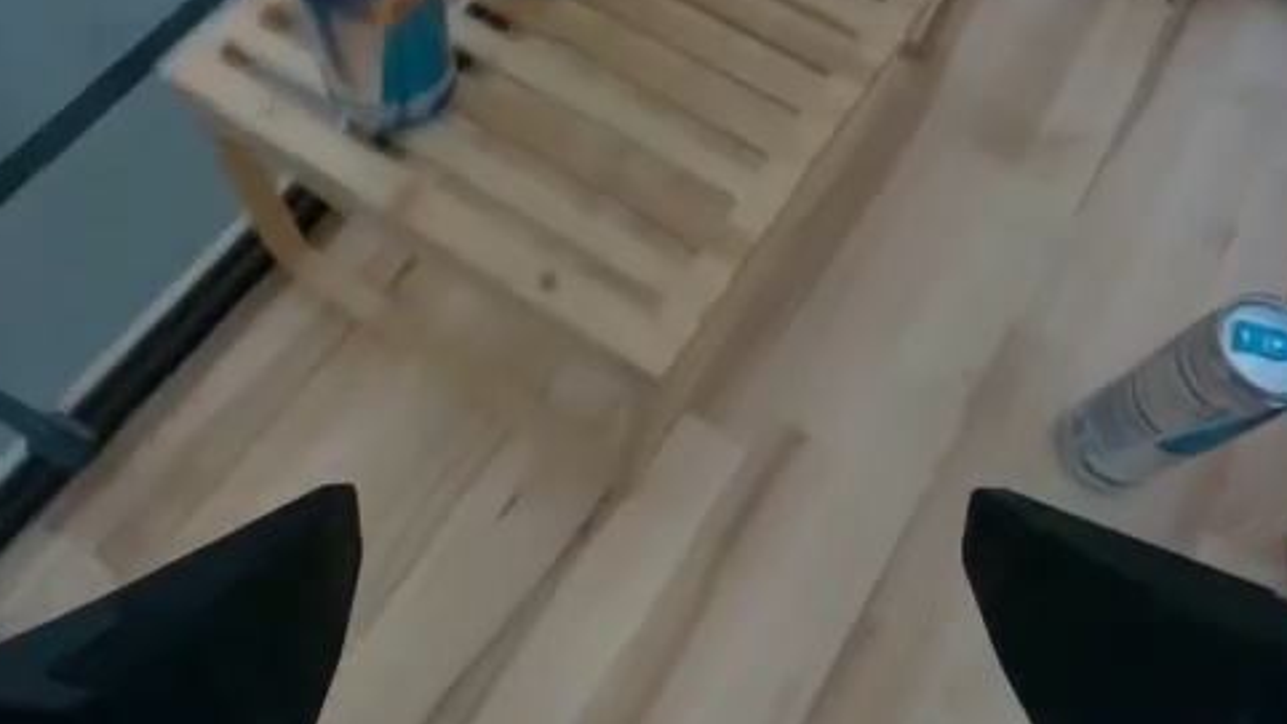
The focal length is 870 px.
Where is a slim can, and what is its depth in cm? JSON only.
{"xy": [1248, 364], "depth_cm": 36.3}
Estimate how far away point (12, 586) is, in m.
0.436
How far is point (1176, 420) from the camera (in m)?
0.400
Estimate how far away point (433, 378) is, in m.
0.490
